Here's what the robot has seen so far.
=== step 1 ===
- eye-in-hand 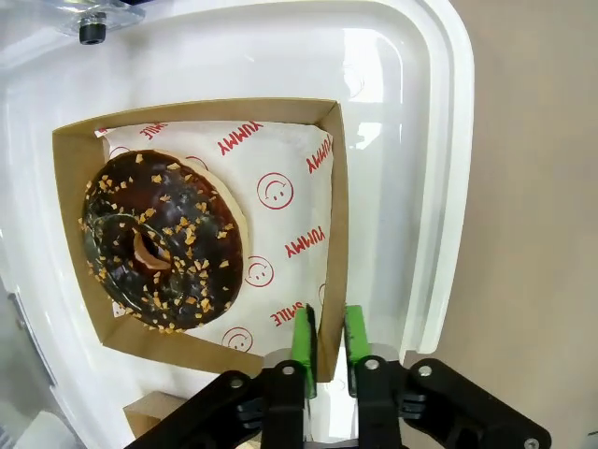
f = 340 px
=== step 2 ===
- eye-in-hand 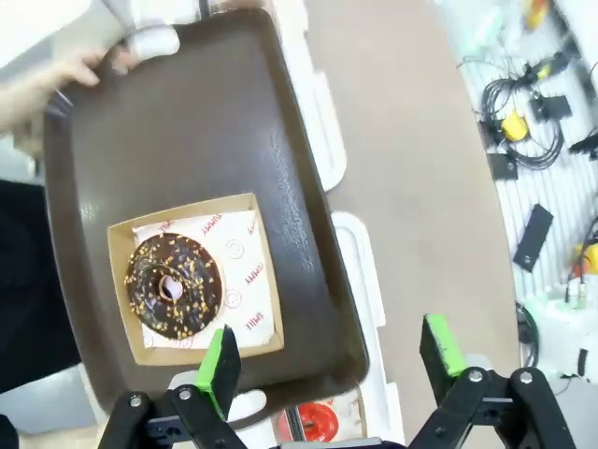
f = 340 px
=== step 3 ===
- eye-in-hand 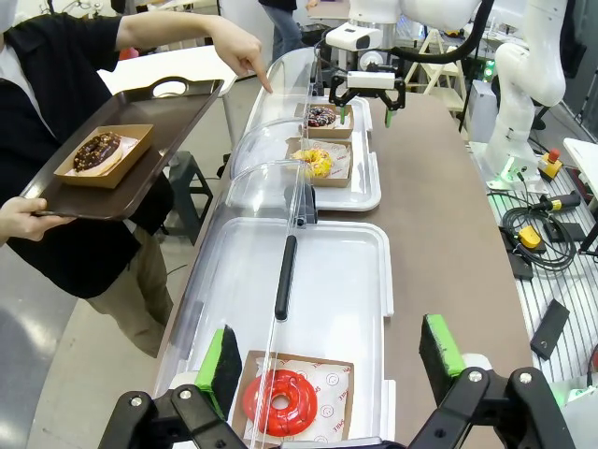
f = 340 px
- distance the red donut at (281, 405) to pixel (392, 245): 34 centimetres.
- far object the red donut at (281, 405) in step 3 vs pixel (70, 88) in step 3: Pixel (70, 88) in step 3.
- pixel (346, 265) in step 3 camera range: 56 centimetres.
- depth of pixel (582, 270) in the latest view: 68 centimetres.
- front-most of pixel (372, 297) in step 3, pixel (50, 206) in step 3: Pixel (50, 206) in step 3.
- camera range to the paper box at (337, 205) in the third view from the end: 14 centimetres.
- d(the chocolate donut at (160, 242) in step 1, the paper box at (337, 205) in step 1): 8 centimetres.
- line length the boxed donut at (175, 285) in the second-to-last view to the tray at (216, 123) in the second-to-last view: 16 centimetres.
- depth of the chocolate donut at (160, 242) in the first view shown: 14 centimetres.
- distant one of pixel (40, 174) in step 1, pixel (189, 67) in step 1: Pixel (40, 174) in step 1.
